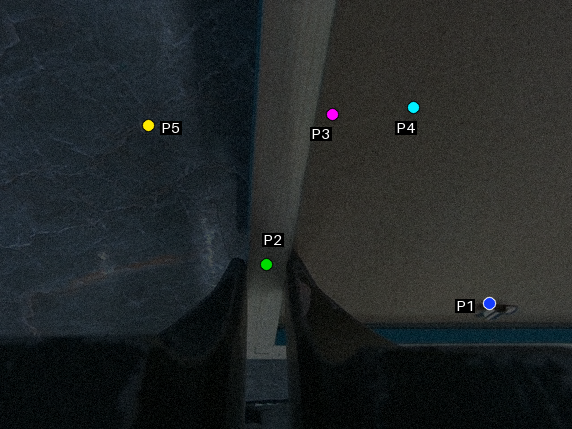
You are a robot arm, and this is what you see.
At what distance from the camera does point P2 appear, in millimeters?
143

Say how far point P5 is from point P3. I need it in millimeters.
55

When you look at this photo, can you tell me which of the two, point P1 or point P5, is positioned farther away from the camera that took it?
point P1

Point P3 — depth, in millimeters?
115

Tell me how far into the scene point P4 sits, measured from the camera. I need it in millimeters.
115

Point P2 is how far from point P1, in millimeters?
122

